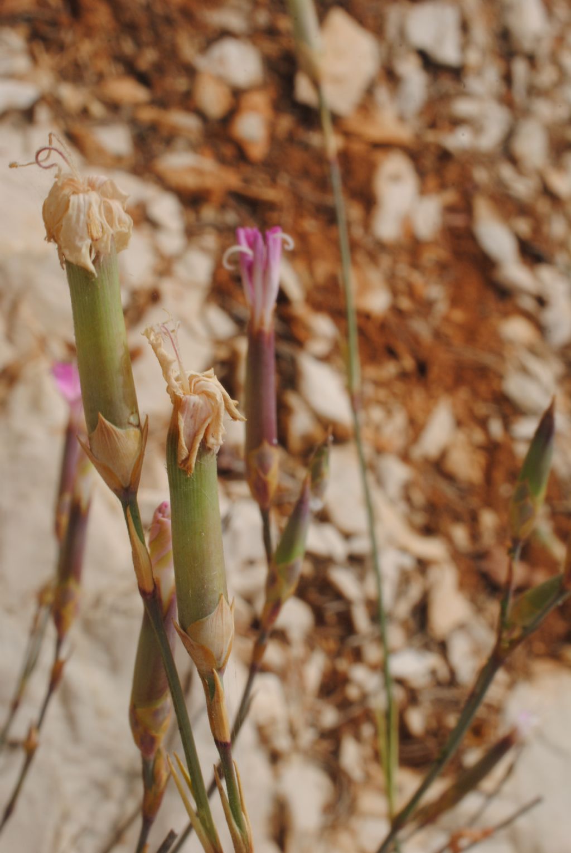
(1) Guess how far the dried petal at (193, 403) is from the lens. A rough figure will do. Use a full sentence.
Solution: In this image, the depth of the dried petal at (193, 403) is roughly 14 centimeters.
(2) Would you say the unopened bud with pink tip at (260, 355) sits under 7 centimeters away from the camera?
Solution: Nope
(3) depth of the small pink bloom in background at (260, 269) relative to the green calyx at (101, 344), how much more
A rough figure will do. Use a full sentence.
Solution: Subtracting the depth of the green calyx at (101, 344) from that of the small pink bloom in background at (260, 269) gives 4 centimeters.
(4) Calculate the distance from the slender dry stem at (359, 439) to the small pink bloom in background at (260, 269). A rough figure will do. Use a full sentence.
Solution: distance from the slender dry stem at (359, 439) to the small pink bloom in background at (260, 269) is roughly 6 centimeters
(5) how far away is the slender dry stem at (359, 439) from the camera in this shot
A rough figure will do. Use a full sentence.
Solution: From where the picture was taken, the slender dry stem at (359, 439) is about 23 centimeters away.
